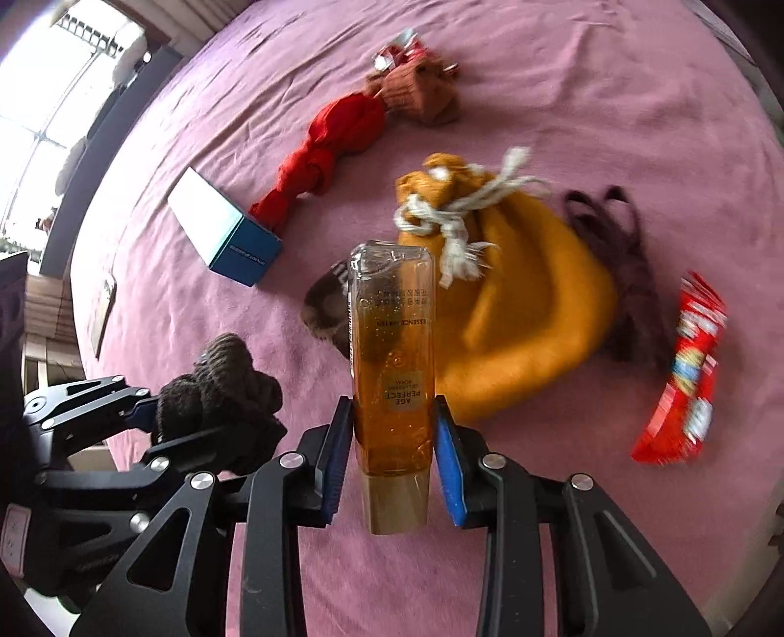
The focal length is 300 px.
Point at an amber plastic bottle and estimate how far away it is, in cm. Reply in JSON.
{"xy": [390, 280], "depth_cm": 9.7}
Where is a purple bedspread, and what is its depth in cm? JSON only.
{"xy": [235, 107], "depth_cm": 31.2}
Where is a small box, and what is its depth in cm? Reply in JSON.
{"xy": [232, 244], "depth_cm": 17.6}
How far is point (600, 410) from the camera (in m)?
0.13
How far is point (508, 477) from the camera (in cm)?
6.8
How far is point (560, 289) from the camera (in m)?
0.13
